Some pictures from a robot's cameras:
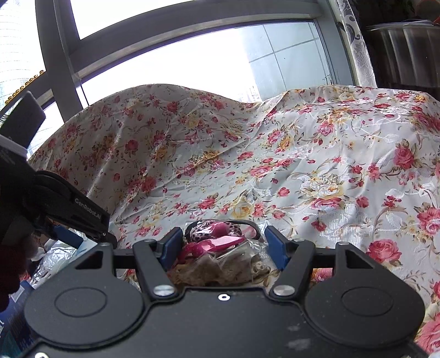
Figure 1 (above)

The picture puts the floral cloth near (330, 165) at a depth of two hundred three millimetres.
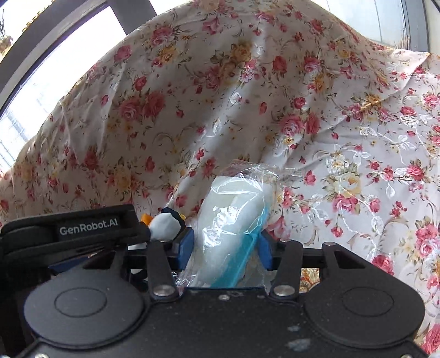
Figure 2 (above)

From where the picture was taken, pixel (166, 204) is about two hundred fifteen millimetres away.
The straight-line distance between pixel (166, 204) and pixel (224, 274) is one hundred twenty-five millimetres.
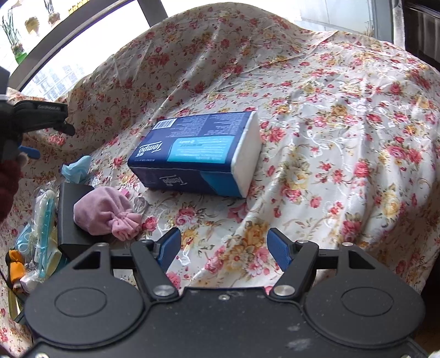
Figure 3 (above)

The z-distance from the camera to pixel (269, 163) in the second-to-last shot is two hundred fourteen millimetres.
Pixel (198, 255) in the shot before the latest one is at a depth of one hundred nineteen millimetres.
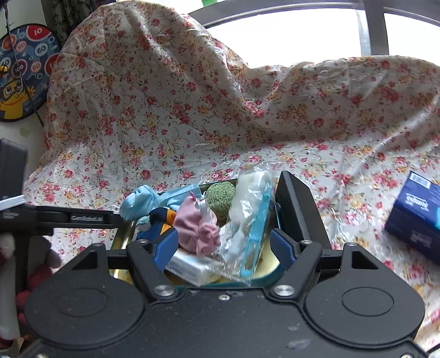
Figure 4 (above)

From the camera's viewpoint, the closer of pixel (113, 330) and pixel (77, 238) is pixel (113, 330).
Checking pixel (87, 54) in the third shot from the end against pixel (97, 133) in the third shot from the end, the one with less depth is pixel (97, 133) in the third shot from the end.
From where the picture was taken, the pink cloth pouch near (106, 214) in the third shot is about two hundred twenty-six millimetres away.
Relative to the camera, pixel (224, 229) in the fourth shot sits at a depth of two hundred seventy-eight millimetres.
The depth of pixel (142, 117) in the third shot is four hundred sixty millimetres.
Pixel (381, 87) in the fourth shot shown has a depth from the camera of three hundred forty millimetres.
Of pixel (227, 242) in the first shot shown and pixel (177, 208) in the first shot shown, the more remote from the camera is pixel (177, 208) in the first shot shown.
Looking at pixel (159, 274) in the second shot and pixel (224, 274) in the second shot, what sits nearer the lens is pixel (159, 274) in the second shot.
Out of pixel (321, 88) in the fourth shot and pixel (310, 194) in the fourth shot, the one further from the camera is pixel (321, 88) in the fourth shot.
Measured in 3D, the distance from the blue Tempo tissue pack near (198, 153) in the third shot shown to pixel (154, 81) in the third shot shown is three hundred forty-two millimetres.
